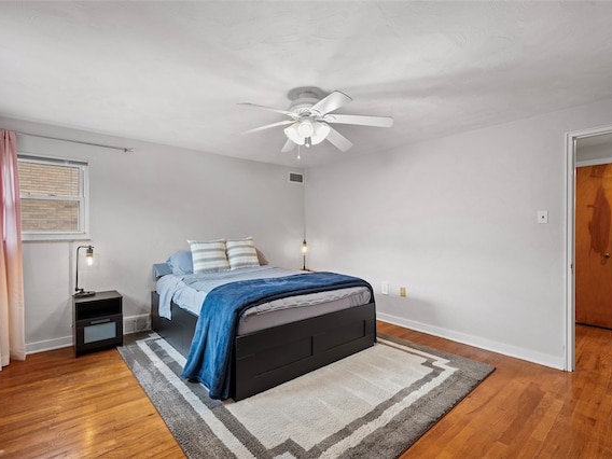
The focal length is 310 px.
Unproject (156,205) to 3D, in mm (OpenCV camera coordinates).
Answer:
(-1904, -308, 3875)

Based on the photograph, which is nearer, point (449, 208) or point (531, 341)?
point (531, 341)

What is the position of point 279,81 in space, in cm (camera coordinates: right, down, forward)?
(-19, -106, 220)

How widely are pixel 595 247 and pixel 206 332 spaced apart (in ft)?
16.0

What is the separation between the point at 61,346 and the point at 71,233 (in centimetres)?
121

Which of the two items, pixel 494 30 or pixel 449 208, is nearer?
pixel 494 30

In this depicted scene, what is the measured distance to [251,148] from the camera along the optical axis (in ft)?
13.4

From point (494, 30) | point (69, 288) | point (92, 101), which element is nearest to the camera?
point (494, 30)

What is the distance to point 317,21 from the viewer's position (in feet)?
5.18

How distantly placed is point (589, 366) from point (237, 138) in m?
4.20

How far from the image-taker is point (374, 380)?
99.9 inches

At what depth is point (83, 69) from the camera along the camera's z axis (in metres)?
2.05

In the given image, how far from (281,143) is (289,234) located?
1824mm

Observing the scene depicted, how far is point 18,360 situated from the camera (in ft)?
9.37

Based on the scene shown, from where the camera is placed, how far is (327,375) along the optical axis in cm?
261

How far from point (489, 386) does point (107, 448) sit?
273 cm

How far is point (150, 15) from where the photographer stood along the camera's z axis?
1.54 m

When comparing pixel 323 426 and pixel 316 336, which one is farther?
pixel 316 336

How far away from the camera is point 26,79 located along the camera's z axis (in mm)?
2189

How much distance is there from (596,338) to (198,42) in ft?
16.2

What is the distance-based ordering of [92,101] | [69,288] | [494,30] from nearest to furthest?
[494,30] < [92,101] < [69,288]

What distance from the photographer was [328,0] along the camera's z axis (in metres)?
1.44

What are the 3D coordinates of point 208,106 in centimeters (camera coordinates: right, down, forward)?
(-86, -108, 268)
